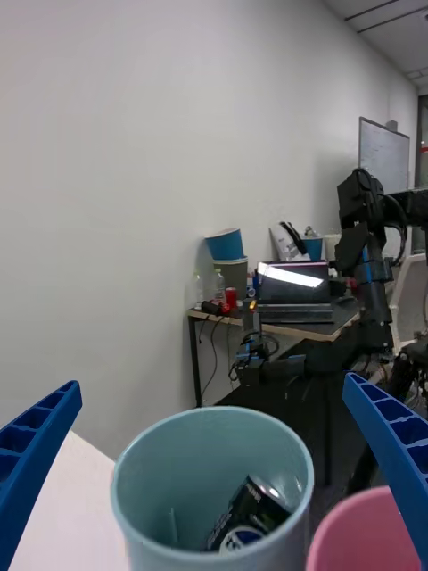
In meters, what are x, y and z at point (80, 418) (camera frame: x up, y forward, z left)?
(-0.548, 1.461, 0.543)

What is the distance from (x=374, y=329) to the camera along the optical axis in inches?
17.85

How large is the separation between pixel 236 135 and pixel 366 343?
189.2 cm

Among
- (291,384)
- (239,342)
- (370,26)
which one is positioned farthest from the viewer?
(370,26)

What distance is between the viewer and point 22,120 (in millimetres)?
1185

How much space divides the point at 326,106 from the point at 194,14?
5.313 ft

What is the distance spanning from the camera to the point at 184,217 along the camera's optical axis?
180.7 cm

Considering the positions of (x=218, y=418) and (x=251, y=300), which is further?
(x=251, y=300)

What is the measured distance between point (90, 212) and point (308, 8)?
95.60 inches

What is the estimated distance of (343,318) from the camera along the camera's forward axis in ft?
5.129

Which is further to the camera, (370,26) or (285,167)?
(370,26)

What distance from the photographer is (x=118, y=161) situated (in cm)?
148.5

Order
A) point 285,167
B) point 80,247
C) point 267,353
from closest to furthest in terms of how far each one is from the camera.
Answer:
point 267,353 < point 80,247 < point 285,167

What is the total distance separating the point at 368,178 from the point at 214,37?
1804 mm

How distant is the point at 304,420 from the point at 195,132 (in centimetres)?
167.4

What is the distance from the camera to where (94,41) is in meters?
1.353

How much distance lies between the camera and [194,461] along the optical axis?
1.203 feet

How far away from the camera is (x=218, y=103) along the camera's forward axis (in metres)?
1.925

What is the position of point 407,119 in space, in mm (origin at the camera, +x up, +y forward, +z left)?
(2411, 4959, -2816)

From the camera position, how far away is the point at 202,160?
1870 millimetres

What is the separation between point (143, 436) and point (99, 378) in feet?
4.198

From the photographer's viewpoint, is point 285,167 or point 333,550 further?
point 285,167

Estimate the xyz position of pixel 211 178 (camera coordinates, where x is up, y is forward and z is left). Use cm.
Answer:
(60.5, 194.0, -0.8)
